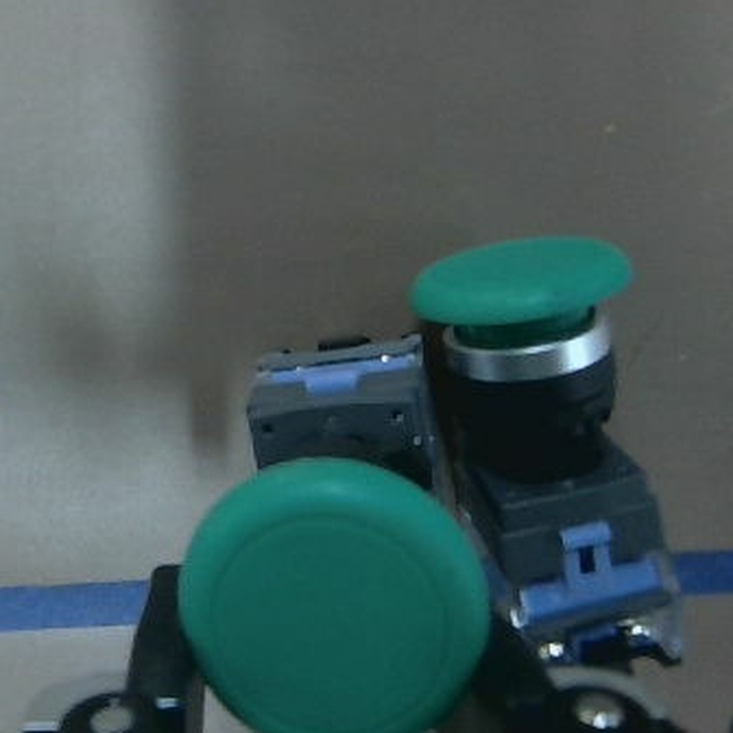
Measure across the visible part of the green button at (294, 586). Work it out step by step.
Real size ≈ 3.8 cm
Opposite edges: (194, 537), (469, 674)
Size in the image = √((469 - 194)² + (674 - 537)²) = 307 px
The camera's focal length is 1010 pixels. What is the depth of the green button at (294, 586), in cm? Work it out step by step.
Depth = focal length · real size / size in the image = 1010 · 3.8 / 307 = 12.5 cm
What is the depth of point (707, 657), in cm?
21.9
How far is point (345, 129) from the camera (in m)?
0.203
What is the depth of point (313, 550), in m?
0.127
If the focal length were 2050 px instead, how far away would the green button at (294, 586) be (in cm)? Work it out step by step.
Depth = focal length · real size / size in the image = 2050 · 3.8 / 307 = 25.4 cm
